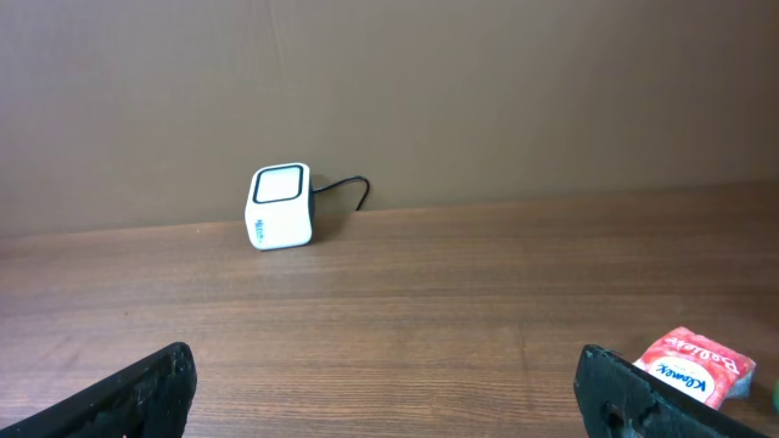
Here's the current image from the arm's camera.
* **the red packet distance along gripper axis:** 5.2 inches
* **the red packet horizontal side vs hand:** right
